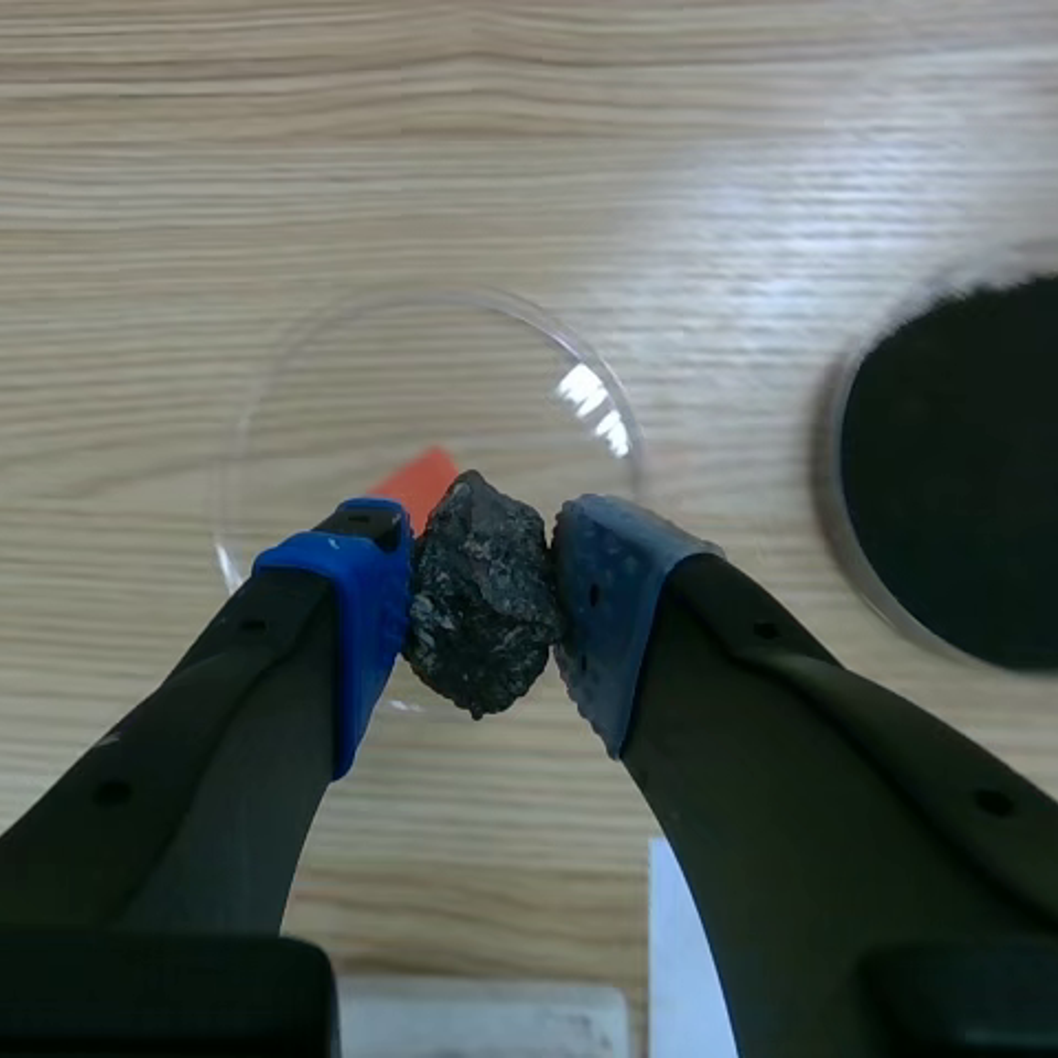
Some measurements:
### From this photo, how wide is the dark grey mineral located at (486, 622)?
Looks like 27mm.

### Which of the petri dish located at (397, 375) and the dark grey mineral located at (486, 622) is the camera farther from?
The petri dish lies farther out.

